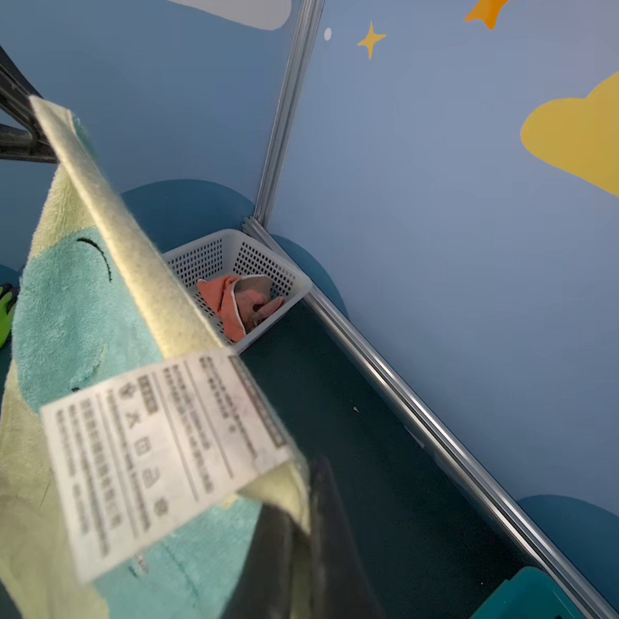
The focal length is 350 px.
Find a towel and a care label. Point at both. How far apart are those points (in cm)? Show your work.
Towel: at (83, 316), depth ≈ 16.2 cm
Care label: at (165, 437), depth ≈ 7.7 cm
Offset across the image ≈ 7.0 cm
Depth offset = 16.2 - 7.7 = 8.5 cm
Straight-line distance = √(offset across the image² + depth offset²) = √(7.0² + 8.5²) = 11.0 cm
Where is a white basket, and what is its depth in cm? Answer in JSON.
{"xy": [224, 252], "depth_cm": 86.2}
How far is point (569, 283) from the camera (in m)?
0.451
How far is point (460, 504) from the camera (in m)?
0.596
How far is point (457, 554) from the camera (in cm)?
53.3
